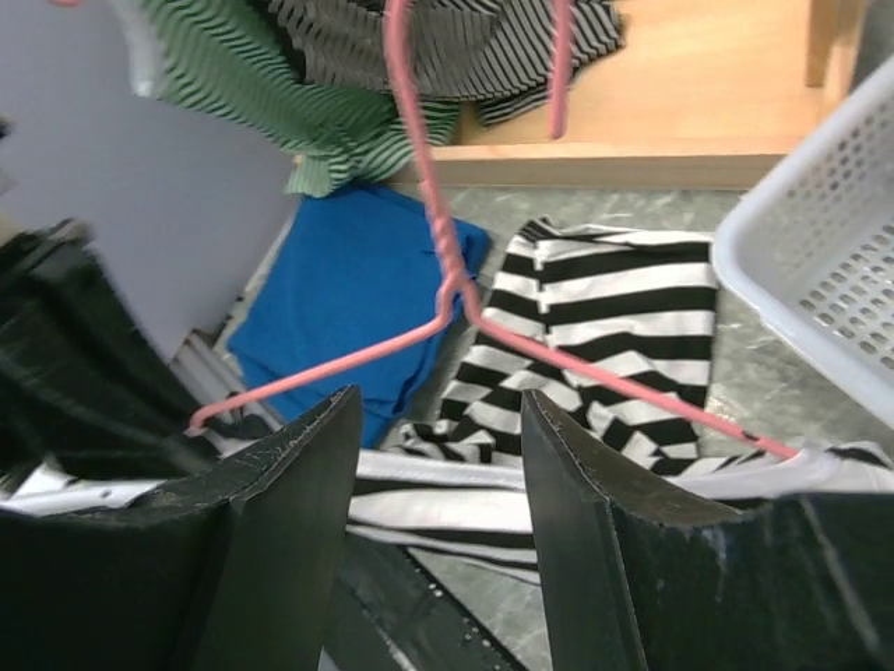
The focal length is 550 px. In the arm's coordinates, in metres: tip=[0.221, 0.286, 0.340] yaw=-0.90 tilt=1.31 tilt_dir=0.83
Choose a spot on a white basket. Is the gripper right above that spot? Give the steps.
White basket: pixel (805, 245)
Where the gripper would land: (669, 501)
Offset right in the image ~ 0.121 m
Offset up in the image ~ 0.166 m
Image right, in the arm's axes = (cos(yaw), sin(yaw)) = (cos(-0.90), sin(-0.90)) = (0.622, -0.783)
Image up, in the arm's axes = (-sin(yaw), cos(yaw)) = (0.783, 0.622)
Move = offset right * image right + offset up * image up = 0.121 * (0.622, -0.783) + 0.166 * (0.783, 0.622) = (0.205, 0.009) m
New position = tip + move = (0.221, 0.286) + (0.205, 0.009) = (0.426, 0.295) m
Distance to move = sqrt(0.205**2 + 0.009**2) = 0.205 m
Lined up (within 0.02 m)? 0.205 >= 0.02, so no
